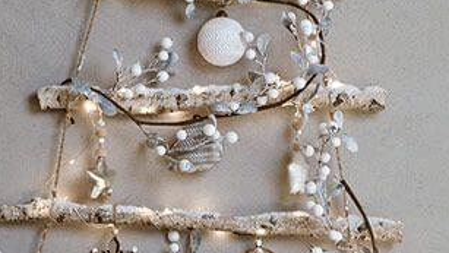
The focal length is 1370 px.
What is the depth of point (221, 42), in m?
2.652
